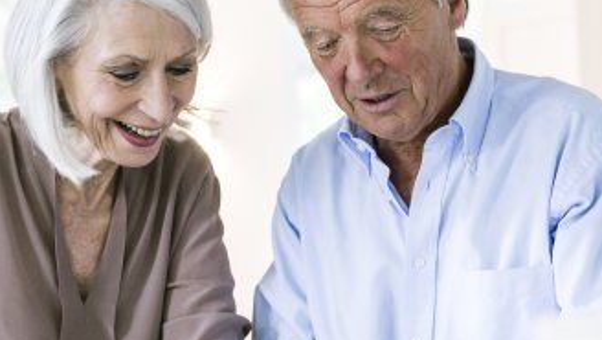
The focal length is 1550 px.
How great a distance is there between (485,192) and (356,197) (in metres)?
0.19

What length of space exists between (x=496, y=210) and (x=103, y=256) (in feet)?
1.77

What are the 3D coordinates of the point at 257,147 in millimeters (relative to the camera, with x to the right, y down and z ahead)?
(-227, -116, 8263)

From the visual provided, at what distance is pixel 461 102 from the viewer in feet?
7.08

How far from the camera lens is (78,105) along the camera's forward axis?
2.10 meters

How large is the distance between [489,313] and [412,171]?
0.86 feet

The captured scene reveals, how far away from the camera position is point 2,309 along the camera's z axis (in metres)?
2.07

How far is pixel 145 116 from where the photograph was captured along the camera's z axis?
207cm

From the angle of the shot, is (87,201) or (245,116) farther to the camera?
(245,116)

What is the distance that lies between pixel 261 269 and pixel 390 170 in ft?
19.9

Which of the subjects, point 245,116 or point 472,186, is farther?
point 245,116

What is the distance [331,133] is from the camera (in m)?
2.24

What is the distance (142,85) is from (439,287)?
1.57 feet

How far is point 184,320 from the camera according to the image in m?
2.13

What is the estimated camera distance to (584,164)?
2.04 metres

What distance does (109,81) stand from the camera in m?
2.06

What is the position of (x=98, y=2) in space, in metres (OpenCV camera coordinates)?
(-0.27, -0.22, 2.07)

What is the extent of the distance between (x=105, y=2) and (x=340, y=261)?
0.47 metres

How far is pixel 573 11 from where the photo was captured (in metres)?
6.78

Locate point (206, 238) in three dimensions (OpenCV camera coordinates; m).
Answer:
(-0.13, 0.10, 2.20)
